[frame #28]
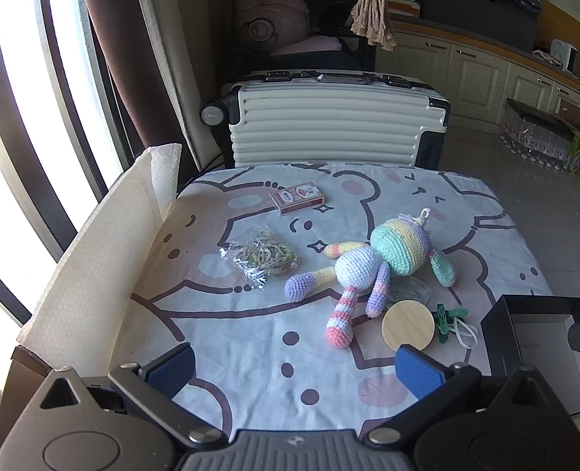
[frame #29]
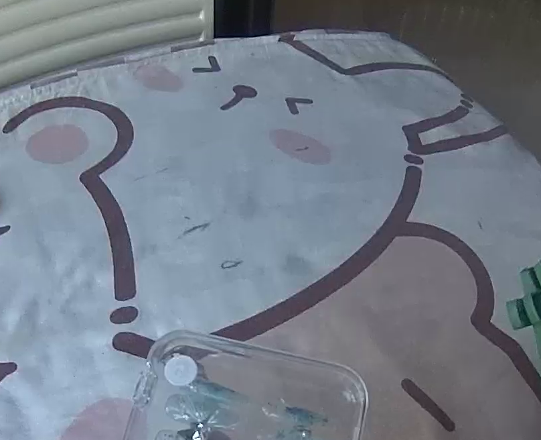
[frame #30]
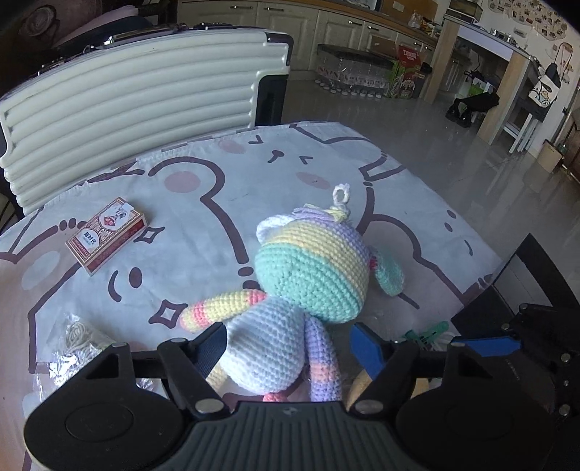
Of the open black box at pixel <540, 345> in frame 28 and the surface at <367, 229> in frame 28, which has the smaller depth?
The open black box at pixel <540, 345> in frame 28.
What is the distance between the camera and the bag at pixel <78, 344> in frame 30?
6.3 inches.
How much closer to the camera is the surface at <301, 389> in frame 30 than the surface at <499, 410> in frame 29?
1.3 inches.
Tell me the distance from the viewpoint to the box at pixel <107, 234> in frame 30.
9.4 inches.
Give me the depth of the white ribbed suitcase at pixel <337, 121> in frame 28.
23.8 inches.
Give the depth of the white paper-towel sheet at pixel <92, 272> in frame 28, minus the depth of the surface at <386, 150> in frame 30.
-19.2 inches.
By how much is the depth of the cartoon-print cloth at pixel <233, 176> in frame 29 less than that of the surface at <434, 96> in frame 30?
44.5 inches.
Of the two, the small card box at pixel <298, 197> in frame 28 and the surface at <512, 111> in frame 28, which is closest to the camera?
The small card box at pixel <298, 197> in frame 28.
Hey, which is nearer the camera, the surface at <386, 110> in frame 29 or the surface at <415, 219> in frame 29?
The surface at <415, 219> in frame 29.
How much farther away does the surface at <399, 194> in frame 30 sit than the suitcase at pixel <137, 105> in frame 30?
3.4 inches.
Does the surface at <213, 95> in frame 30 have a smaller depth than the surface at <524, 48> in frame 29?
Yes.
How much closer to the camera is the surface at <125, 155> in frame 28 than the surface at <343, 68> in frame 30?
16.8 inches.
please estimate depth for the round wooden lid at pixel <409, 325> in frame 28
13.4 inches.
